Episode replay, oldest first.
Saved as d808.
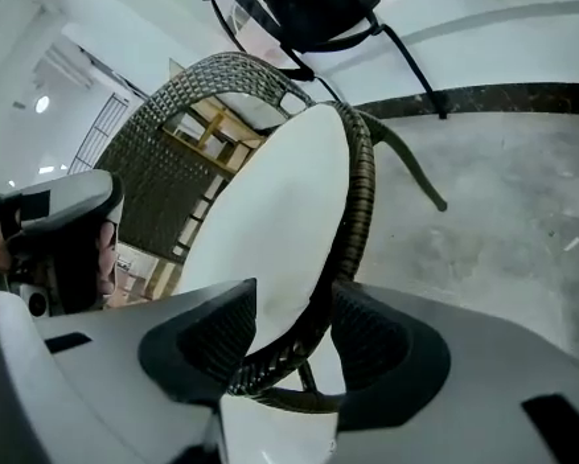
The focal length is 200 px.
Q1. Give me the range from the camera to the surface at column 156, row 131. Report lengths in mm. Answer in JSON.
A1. {"result_mm": 382}

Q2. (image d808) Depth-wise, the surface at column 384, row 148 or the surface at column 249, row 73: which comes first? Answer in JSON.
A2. {"result": "surface at column 249, row 73"}

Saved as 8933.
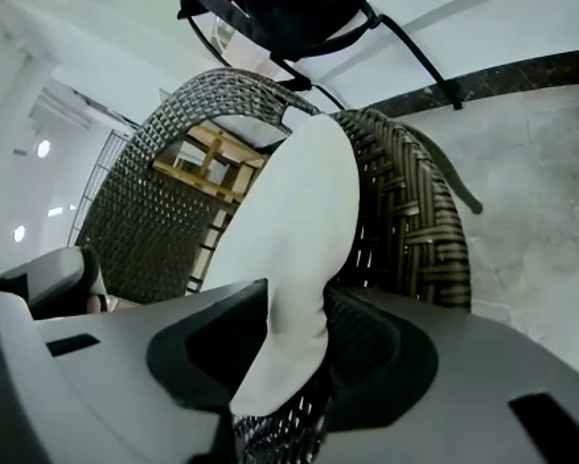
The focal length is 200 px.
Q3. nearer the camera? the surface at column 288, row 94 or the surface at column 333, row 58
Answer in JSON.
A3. {"result": "surface at column 288, row 94"}

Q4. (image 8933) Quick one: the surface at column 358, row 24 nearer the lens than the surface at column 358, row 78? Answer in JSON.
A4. {"result": true}

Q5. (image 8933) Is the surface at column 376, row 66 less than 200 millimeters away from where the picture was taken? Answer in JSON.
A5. {"result": false}

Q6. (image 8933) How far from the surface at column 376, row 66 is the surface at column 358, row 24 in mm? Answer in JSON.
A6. {"result_mm": 161}

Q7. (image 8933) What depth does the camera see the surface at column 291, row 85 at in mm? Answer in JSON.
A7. {"result_mm": 519}

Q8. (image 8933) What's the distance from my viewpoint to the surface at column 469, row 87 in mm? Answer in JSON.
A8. {"result_mm": 317}

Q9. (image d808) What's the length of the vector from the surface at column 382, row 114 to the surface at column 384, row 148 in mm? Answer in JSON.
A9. {"result_mm": 152}

